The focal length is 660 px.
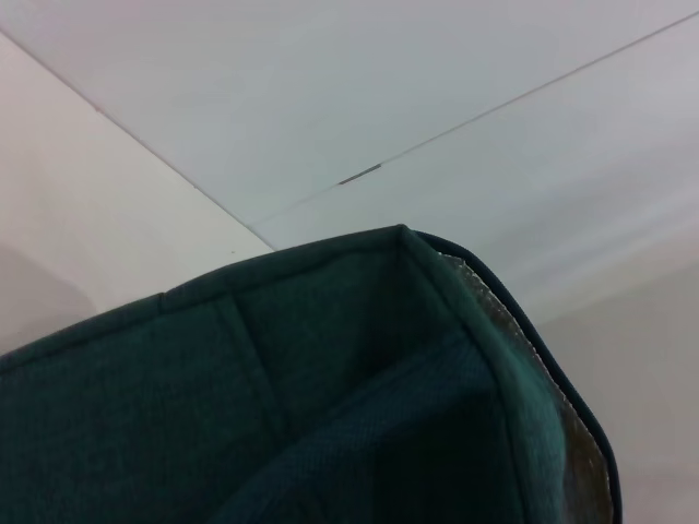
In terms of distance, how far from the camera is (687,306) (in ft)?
4.774

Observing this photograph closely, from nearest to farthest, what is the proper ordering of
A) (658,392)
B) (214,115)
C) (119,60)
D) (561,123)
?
(119,60) < (214,115) < (561,123) < (658,392)

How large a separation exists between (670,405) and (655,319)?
0.185 metres

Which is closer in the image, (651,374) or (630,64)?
(630,64)

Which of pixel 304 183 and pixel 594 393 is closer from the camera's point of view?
pixel 304 183

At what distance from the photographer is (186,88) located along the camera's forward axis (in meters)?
0.438

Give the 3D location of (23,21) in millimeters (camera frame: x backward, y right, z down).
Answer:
(-355, -168, -129)

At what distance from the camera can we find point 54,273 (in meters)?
0.319

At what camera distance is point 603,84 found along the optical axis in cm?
59.9

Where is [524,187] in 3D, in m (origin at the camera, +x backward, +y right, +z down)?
(-0.754, 0.206, -0.088)

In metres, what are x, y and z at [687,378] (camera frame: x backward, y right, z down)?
(-1.430, 0.734, 0.241)

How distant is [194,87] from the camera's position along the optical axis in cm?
43.9

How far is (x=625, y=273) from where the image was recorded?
1292 mm

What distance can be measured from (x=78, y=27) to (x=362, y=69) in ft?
0.623

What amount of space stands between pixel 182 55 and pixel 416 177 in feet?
0.971

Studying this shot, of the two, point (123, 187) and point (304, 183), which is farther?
point (304, 183)

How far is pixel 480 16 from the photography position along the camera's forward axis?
460 millimetres

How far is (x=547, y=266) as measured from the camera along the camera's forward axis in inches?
42.55

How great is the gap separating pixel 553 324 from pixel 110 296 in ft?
4.241

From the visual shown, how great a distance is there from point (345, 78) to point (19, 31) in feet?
0.690

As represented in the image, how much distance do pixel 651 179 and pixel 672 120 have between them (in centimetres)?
15.8

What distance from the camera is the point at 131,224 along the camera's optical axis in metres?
0.419

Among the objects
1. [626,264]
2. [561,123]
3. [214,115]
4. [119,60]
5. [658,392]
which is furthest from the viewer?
[658,392]
